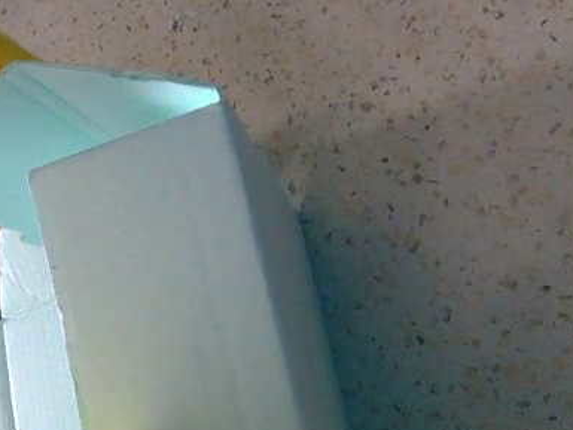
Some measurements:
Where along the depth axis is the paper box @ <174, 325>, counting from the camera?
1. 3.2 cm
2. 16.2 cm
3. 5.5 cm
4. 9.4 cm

4

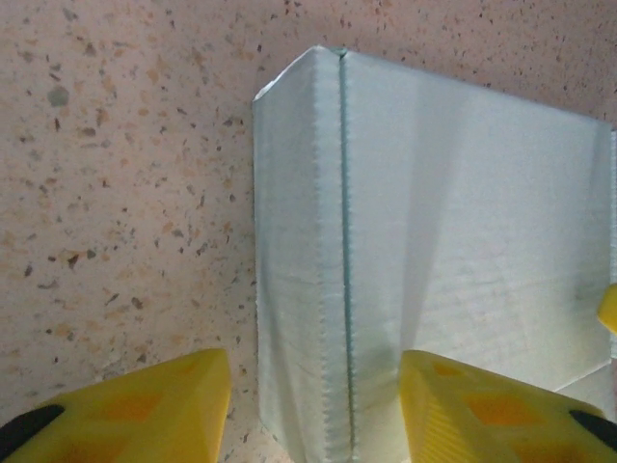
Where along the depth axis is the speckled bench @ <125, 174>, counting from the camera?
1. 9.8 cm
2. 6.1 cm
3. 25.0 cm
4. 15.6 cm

1

